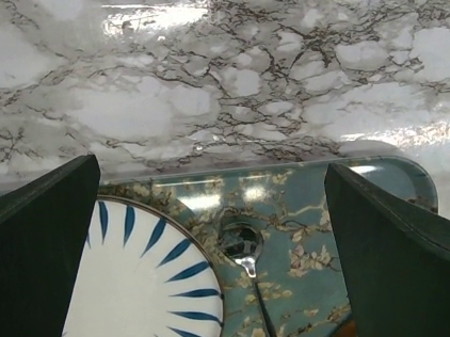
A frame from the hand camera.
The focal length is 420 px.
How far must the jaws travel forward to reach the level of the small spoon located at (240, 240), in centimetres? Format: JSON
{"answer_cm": 5.4}

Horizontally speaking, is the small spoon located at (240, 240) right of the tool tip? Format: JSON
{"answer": true}

